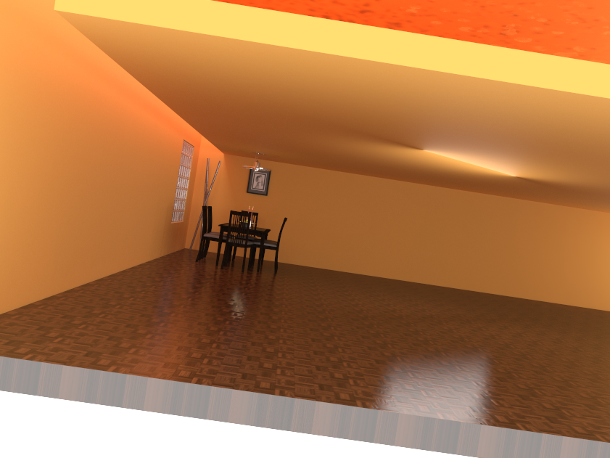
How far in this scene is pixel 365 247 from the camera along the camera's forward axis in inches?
442

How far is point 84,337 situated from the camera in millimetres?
3794

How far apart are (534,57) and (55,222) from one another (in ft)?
11.4

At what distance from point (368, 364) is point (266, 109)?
228cm

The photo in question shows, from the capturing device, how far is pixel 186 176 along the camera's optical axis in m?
10.3

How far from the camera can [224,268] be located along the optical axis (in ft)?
29.0

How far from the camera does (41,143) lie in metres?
4.30

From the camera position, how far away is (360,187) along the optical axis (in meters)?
11.2

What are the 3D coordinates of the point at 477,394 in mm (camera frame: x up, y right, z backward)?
(-987, 1031, -3849)

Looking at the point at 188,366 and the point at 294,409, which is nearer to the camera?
the point at 294,409

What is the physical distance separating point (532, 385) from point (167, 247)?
20.8 feet

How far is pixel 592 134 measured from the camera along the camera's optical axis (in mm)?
4238

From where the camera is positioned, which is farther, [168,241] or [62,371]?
[168,241]

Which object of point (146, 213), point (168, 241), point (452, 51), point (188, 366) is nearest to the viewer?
point (452, 51)

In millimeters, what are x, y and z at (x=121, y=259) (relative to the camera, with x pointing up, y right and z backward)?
(-325, -1961, -6895)

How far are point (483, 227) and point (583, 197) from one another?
239 cm

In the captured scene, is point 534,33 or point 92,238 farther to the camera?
point 534,33

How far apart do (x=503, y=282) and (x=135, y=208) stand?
685 cm

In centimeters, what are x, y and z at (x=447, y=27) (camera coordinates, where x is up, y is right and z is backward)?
(323, 229, -1023)

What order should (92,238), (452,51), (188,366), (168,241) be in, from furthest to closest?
(168,241) > (92,238) > (188,366) > (452,51)

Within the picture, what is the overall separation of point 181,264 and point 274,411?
549 centimetres

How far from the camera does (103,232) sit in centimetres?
606

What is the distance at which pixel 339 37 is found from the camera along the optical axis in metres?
3.17
